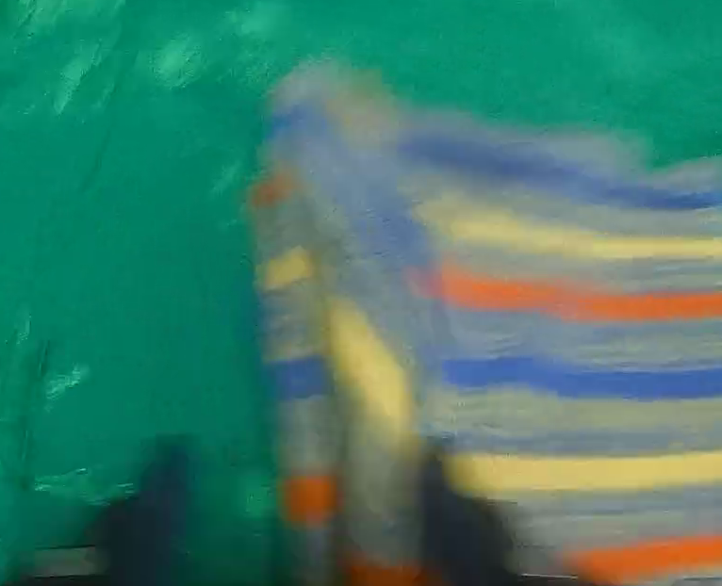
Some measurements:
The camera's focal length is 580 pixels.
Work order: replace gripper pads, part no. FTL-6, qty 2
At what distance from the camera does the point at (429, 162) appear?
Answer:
17.4 cm
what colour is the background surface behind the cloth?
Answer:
Green
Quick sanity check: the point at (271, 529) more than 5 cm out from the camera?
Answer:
yes
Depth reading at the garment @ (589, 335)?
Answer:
15.8 cm
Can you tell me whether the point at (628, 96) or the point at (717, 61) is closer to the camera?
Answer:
the point at (628, 96)
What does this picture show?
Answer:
A blurry close-up of striped fabric in front of a shiny green surface, with dark gripper fingers at the bottom edge.
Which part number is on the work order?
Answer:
FTL-6
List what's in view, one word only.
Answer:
Fabric
